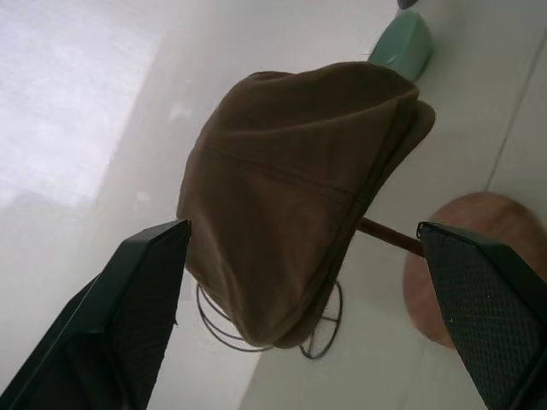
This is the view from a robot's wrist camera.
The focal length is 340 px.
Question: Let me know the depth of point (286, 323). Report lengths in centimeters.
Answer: 19.2 cm

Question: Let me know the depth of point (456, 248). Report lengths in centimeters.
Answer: 8.4 cm

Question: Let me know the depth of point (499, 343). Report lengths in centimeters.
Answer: 6.8 cm

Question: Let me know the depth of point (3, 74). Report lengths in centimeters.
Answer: 60.8 cm

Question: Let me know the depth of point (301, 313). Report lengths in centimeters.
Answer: 19.0 cm

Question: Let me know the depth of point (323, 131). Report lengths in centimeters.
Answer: 18.8 cm

